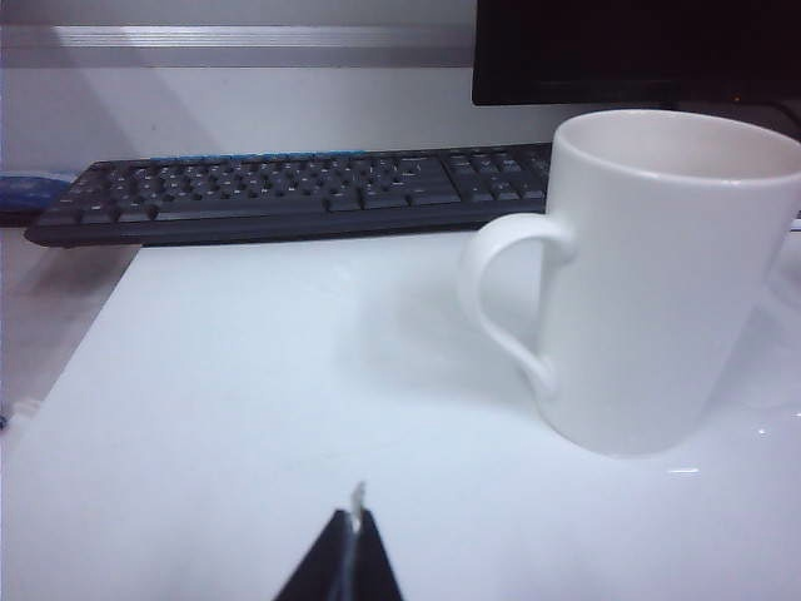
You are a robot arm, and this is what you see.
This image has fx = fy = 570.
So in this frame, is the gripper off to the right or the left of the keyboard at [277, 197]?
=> right
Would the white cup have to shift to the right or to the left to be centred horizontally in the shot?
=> left
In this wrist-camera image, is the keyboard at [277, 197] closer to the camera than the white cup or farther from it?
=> farther
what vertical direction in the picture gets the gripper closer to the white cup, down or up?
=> up
